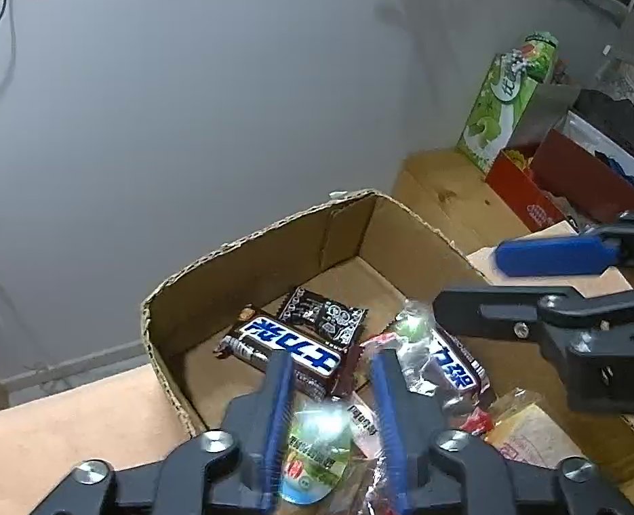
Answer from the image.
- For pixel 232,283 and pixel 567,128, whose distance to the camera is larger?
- pixel 567,128
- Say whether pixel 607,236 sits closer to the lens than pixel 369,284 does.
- yep
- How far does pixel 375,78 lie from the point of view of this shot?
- about 25.1in
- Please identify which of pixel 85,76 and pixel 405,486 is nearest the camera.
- pixel 405,486
